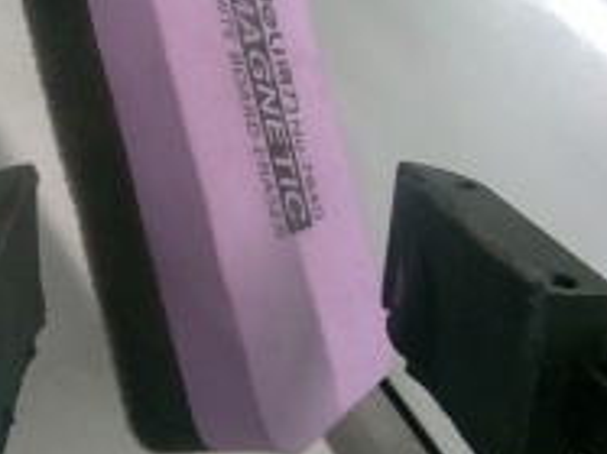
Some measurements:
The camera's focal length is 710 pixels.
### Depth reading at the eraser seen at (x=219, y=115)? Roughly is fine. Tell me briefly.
I'd say 11cm.

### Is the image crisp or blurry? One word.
Blurry

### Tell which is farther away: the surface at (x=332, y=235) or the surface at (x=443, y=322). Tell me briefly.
That's the surface at (x=332, y=235).

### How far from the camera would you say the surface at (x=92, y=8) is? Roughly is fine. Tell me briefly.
It's roughly 10cm from the lens.

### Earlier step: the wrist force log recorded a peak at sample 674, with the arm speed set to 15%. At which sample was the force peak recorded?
sample 674

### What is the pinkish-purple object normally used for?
wiping a whiteboard clean

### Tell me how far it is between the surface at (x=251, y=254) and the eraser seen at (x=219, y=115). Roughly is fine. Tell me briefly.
Around 2cm.

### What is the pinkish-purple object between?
It is between two black gripper fingers.

